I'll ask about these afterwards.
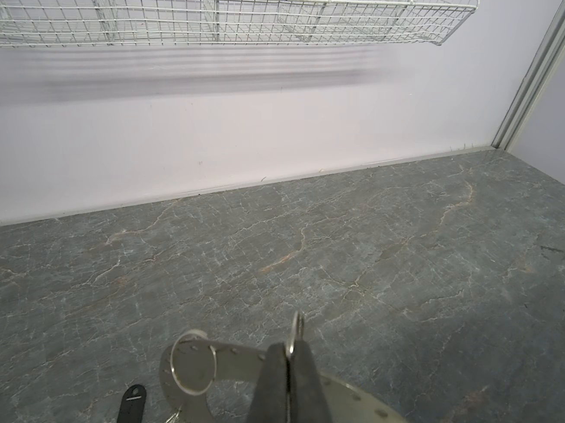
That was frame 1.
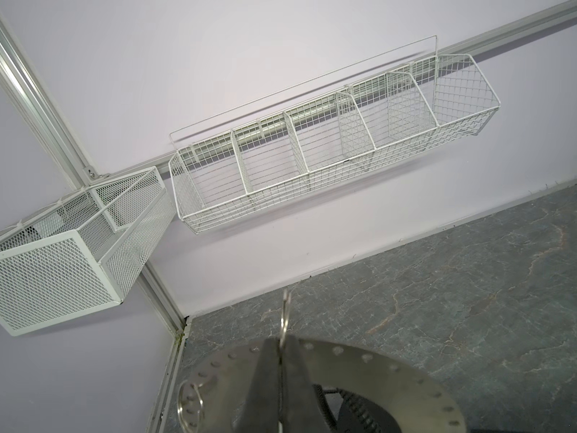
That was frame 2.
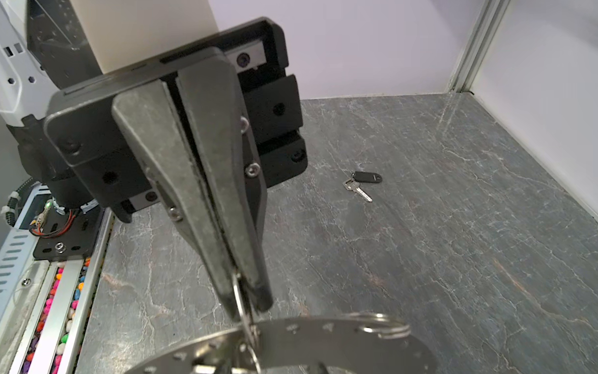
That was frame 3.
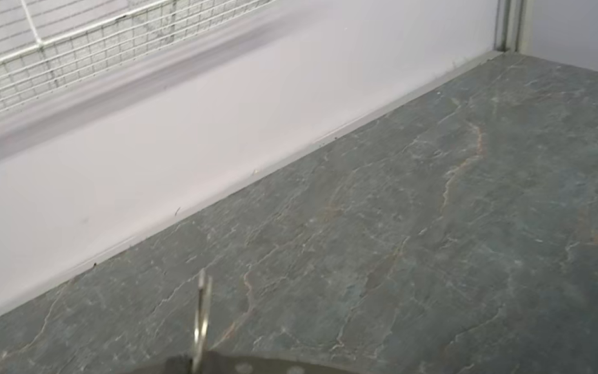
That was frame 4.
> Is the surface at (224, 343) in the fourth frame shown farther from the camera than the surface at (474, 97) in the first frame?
no
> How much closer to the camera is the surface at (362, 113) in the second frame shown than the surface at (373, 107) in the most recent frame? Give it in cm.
22.3 centimetres
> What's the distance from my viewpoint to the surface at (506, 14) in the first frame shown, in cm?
roughly 57.5 centimetres
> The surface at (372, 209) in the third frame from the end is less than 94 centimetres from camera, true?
yes
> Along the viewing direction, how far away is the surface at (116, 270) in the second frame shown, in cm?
roughly 29.2 centimetres
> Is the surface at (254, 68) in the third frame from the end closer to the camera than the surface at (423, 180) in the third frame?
yes
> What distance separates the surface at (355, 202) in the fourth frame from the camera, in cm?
roughly 59.1 centimetres
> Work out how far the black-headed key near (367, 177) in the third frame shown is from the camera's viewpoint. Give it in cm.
roughly 55.6 centimetres
